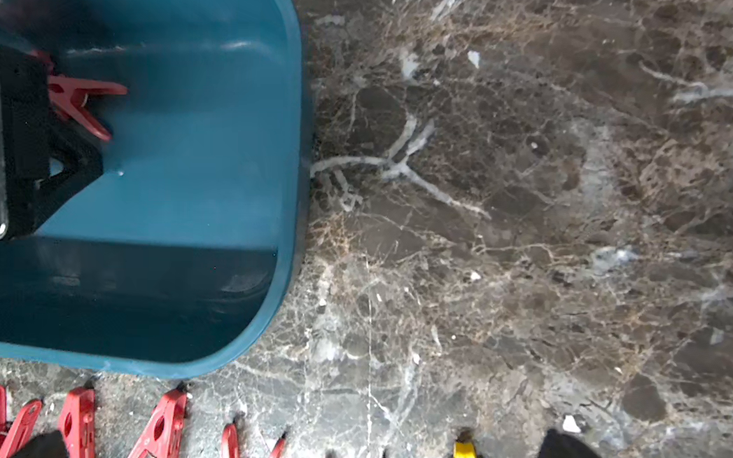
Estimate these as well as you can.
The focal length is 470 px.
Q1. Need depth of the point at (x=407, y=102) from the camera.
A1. The depth is 23.5 cm.

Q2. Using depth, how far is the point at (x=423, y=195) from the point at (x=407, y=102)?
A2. Looks like 4.4 cm.

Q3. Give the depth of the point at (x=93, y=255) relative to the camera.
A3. Maybe 24.8 cm.

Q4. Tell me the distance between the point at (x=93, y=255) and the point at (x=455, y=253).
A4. They're about 19.5 cm apart.

